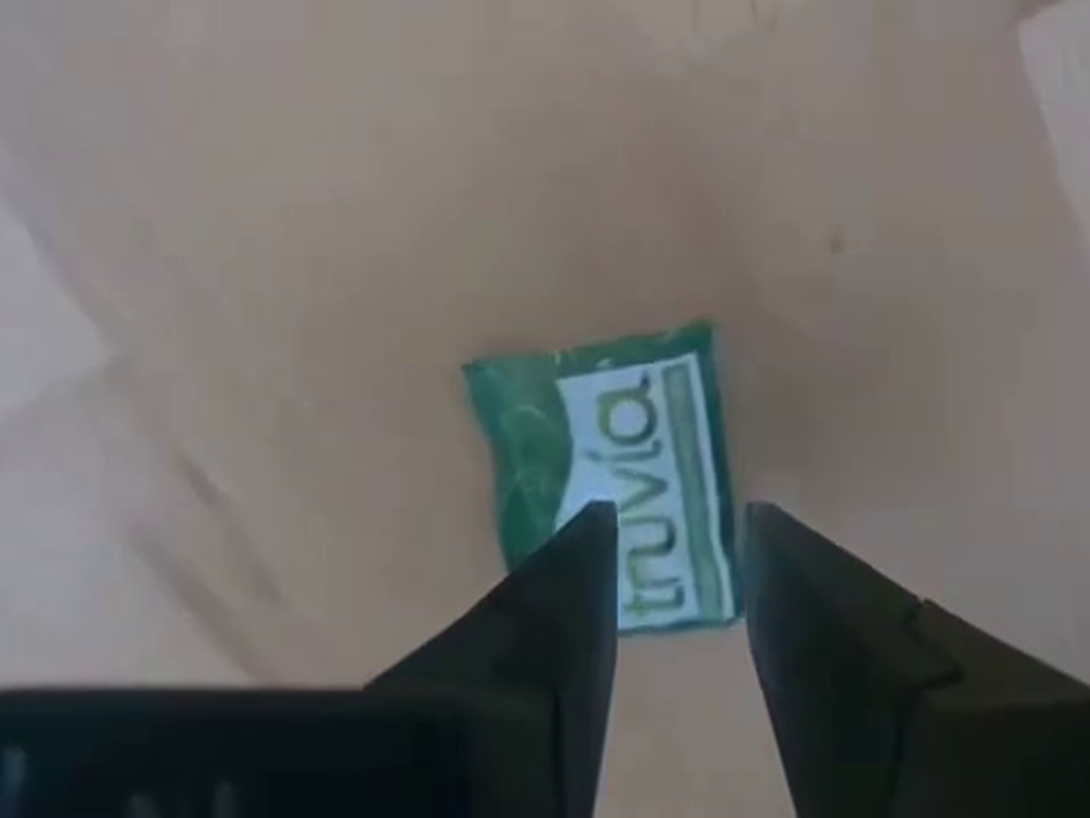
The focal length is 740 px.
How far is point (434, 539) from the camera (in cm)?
12.6
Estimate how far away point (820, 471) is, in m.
0.118
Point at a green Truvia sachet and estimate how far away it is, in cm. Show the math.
Position in the image: (600, 416)
Opposite edges: (587, 346), (635, 631)
Apparent size = sqrt((635 - 587)^2 + (631 - 346)^2) = 289 px
Physical size ≈ 4.6 cm
Depth = focal length * physical size / apparent size = 740 * 4.6 / 289 = 11.8 cm
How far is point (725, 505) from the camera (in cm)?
11.3
